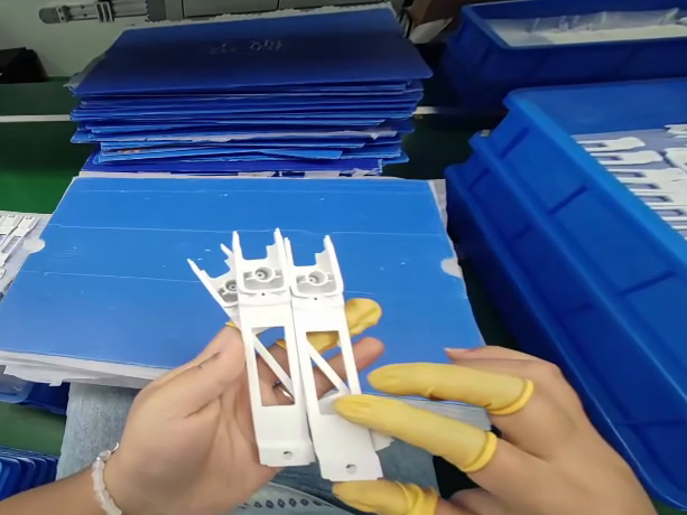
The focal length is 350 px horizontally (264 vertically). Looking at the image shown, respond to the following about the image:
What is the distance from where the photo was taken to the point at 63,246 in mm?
348

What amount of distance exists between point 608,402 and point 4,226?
2.624 feet

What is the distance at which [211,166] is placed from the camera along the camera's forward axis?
58.0cm

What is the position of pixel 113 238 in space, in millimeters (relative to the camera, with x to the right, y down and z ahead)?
(-268, -40, 377)

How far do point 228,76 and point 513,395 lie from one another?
0.61m

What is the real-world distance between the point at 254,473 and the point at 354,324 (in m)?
0.10

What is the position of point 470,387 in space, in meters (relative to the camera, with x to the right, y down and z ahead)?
(0.042, 0.065, 0.161)

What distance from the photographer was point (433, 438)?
0.15m

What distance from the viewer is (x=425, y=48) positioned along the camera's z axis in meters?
1.28

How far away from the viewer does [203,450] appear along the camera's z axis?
0.437 feet

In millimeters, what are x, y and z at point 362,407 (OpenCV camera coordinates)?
(8, 82, 158)

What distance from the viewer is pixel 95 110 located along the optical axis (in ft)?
1.58

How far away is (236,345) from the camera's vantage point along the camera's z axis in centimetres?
15.7

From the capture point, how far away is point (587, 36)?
3.440 ft

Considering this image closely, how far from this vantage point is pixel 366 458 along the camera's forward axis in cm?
16.2
